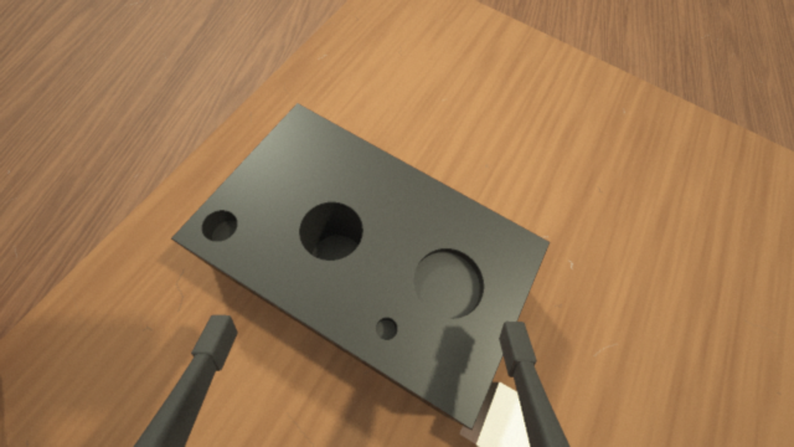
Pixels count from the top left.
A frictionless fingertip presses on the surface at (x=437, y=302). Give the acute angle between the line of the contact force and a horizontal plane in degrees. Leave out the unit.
90

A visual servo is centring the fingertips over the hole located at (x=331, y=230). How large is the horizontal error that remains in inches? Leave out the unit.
1.9

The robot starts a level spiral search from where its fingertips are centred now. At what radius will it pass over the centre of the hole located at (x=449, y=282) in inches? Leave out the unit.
1.6

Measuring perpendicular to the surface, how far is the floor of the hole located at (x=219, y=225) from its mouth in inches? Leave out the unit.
0.5

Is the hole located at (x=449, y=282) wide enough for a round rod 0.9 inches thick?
Yes.

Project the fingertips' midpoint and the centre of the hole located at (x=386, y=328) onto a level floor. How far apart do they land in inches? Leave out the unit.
0.3

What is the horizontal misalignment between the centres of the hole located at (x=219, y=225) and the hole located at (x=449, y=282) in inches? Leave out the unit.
4.1

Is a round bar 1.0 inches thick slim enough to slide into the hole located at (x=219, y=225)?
No.

